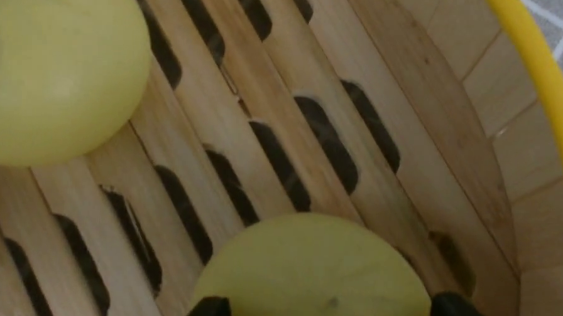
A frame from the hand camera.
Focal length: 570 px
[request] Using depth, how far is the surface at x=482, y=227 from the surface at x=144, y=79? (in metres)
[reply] 0.094 m
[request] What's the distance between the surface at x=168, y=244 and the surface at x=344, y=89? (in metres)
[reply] 0.064 m
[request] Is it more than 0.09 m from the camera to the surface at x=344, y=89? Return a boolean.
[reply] true
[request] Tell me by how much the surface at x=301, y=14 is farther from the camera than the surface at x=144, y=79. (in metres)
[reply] 0.028 m
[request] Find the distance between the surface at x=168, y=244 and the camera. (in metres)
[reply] 0.149 m
